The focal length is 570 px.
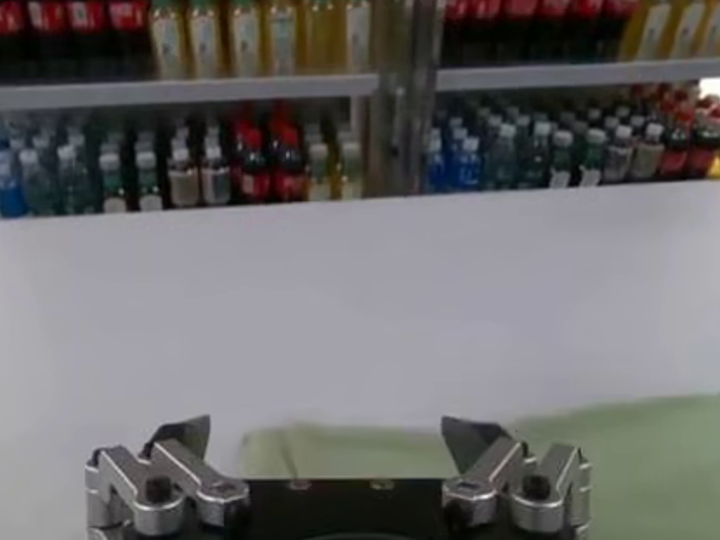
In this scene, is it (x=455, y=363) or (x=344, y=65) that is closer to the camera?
(x=455, y=363)

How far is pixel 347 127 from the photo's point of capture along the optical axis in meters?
1.29

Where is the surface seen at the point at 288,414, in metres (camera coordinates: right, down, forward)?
(-0.037, 0.073, 0.287)

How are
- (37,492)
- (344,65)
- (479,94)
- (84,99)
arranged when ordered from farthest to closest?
(479,94) > (344,65) > (84,99) > (37,492)

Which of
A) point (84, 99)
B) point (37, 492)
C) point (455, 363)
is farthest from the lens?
point (84, 99)

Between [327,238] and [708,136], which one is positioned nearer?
[327,238]

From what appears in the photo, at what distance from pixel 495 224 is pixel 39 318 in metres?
0.34

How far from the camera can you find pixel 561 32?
4.027 feet

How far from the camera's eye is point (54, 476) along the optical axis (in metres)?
0.24

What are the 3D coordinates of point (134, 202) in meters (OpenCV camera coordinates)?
(-0.480, -0.144, 1.172)

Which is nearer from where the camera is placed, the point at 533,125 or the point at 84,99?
the point at 84,99

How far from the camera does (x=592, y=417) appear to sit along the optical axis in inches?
11.65

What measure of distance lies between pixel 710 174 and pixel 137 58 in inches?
52.01

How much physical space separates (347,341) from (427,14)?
837 mm

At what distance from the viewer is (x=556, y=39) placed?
1.24 metres

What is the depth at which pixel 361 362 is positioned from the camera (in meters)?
0.32

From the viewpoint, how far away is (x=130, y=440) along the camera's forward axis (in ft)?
0.87

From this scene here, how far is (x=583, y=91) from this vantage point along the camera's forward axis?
1.54m

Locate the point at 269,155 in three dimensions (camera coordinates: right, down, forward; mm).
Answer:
(-193, -240, 1200)

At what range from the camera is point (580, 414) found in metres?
0.30

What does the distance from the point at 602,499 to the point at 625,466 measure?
2.5 centimetres

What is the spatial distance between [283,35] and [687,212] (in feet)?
2.66

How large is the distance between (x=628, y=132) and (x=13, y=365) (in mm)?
1362
